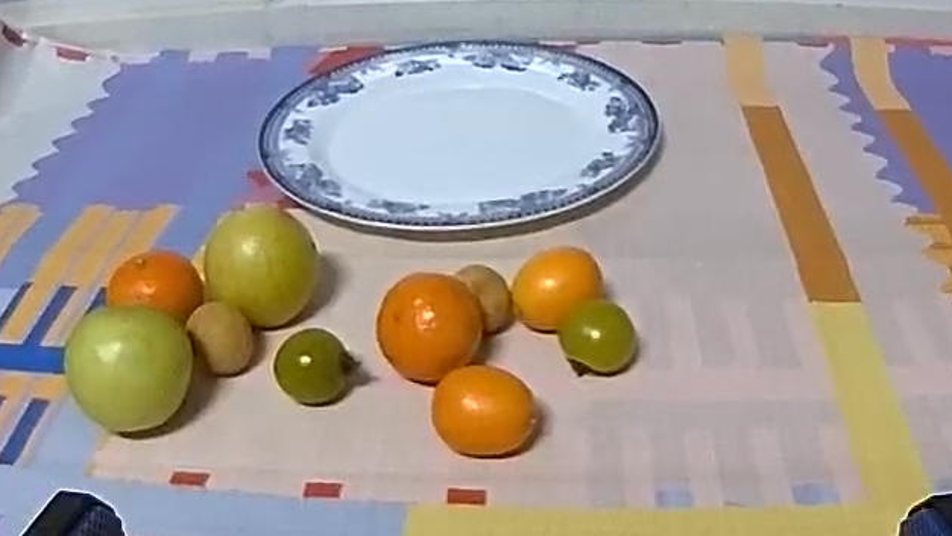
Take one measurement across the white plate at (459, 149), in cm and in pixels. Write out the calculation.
Physical size ~ 22.1 cm
Edge pixels: (257, 139), (662, 139)
Size in the image = 662 - 257 = 405 px
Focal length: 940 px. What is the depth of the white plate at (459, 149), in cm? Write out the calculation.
Depth = focal length * physical size / size in the image = 940 * 22.1 / 405 = 51.3 cm
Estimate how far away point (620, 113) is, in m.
0.523
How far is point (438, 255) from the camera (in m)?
0.427
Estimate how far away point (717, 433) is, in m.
0.326
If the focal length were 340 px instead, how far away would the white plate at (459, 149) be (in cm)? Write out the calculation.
Depth = focal length * physical size / size in the image = 340 * 22.1 / 405 = 18.6 cm
